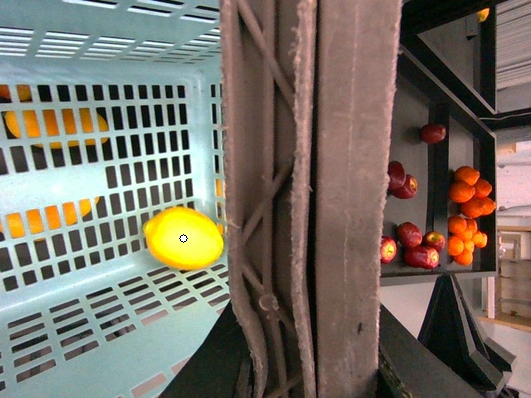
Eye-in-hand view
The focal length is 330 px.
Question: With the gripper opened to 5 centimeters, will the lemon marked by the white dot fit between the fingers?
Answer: No.

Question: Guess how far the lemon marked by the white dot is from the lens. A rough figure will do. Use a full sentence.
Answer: By my estimate, the lemon marked by the white dot is 33 centimeters from the camera.

